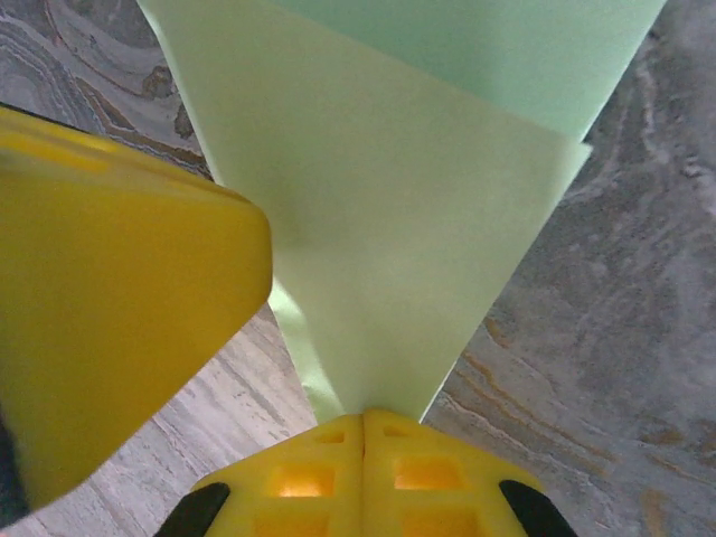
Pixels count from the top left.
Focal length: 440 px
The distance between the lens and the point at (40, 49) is 11 centimeters.
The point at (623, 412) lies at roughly 7 centimeters from the camera.
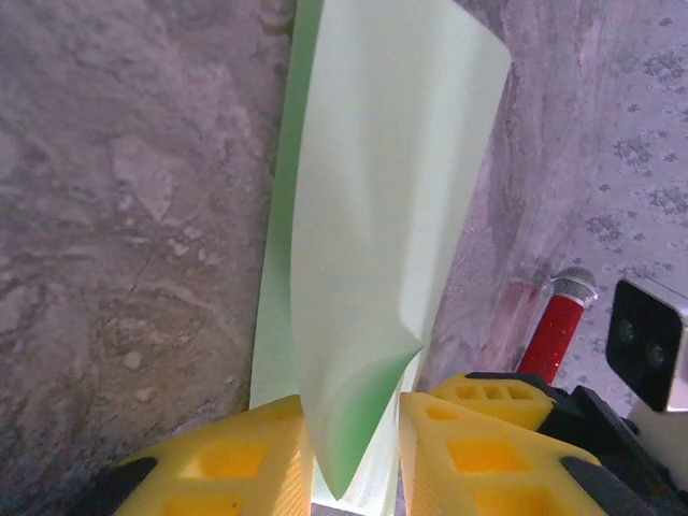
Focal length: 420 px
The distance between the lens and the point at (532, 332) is 52 centimeters.
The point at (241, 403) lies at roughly 8 centimeters from the camera.
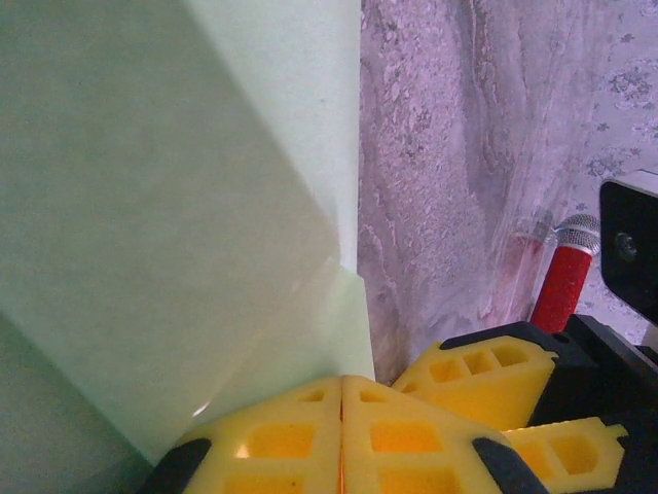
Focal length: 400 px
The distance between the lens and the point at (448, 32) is 11 centimeters.
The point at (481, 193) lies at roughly 18 centimeters from the camera.
